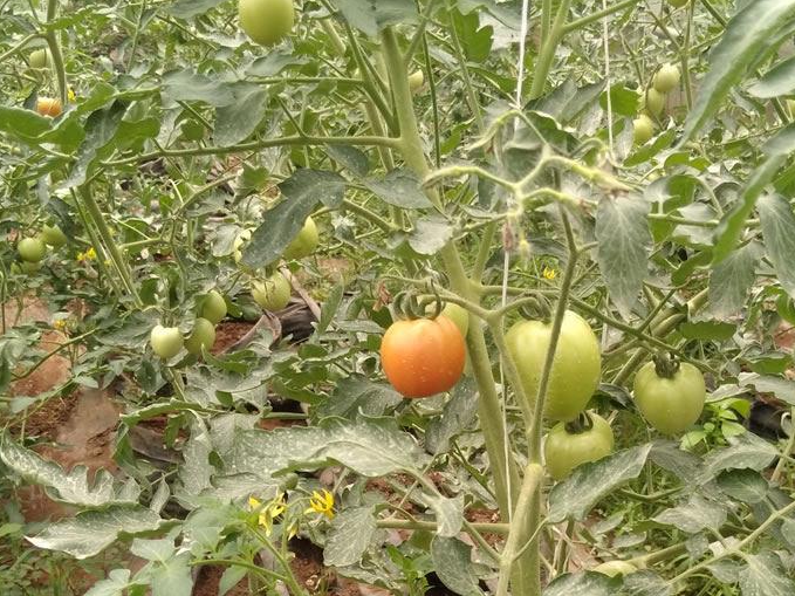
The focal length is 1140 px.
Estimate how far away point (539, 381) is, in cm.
77.8
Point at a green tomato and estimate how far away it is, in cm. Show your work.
Position in the image: (566, 364)
Edge pixels: (536, 320), (576, 416)
Apparent span = √((576 − 536)² + (416 − 320)²) = 104 px
True span ≈ 7.0 cm
Depth = focal length × true span / apparent span = 1140 × 7.0 / 104 = 76.7 cm
